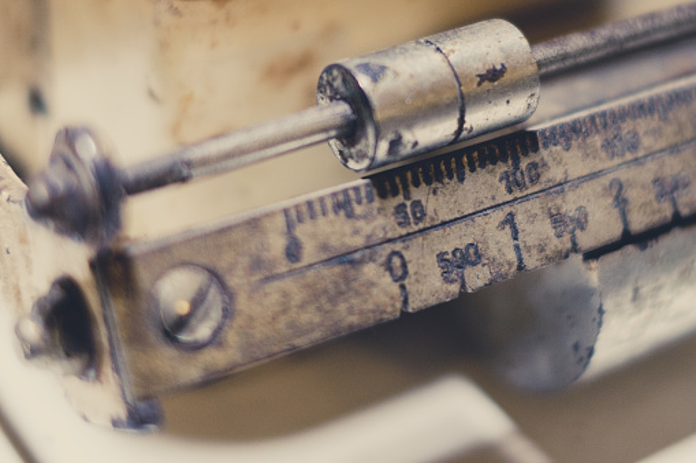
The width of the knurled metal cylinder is 16 millimeters.
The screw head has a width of 12 millimeters.
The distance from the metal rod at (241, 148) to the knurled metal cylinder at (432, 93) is 29 millimeters.
